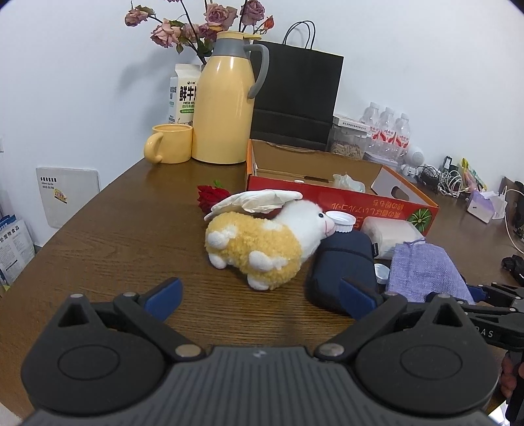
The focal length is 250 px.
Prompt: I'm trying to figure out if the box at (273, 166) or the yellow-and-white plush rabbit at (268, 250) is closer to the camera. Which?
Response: the yellow-and-white plush rabbit

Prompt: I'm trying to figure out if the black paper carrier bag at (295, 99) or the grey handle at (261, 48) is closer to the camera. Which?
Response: the grey handle

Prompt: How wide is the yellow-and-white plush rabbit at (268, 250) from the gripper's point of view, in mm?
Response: about 100 mm

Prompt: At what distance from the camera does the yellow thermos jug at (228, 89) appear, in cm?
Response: about 45.8 cm

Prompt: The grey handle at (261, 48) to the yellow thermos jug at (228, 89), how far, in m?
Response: about 0.115 m

